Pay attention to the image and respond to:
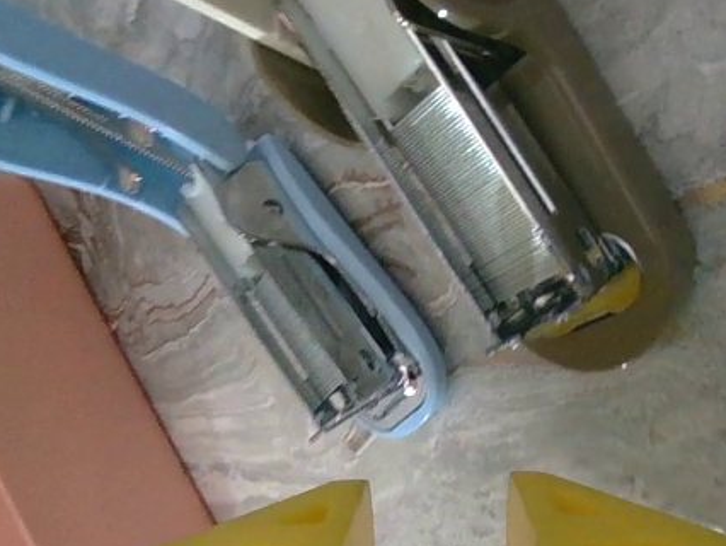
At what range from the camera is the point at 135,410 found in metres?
0.208

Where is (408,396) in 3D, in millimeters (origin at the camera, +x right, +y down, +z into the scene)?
(8, 22, 117)

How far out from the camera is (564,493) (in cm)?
8.2

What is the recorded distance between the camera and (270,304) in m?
0.121

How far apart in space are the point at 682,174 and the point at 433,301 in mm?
48

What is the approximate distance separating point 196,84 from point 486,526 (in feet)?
0.346

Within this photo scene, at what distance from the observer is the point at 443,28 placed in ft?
0.237

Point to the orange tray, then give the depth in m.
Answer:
(7, 376), 0.190 m

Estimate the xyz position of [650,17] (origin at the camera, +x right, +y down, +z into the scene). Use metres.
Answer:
(0.033, -0.029, 0.073)

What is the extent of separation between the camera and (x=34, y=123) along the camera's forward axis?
12.9 centimetres

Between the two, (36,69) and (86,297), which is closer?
(36,69)

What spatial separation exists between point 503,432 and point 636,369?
29 millimetres

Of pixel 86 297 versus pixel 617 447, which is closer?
pixel 617 447

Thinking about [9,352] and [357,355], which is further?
[9,352]

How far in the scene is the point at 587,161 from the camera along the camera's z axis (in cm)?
7.4

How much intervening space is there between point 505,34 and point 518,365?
5.2cm

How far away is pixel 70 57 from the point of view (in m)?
0.113

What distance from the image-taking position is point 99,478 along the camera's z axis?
0.192 metres
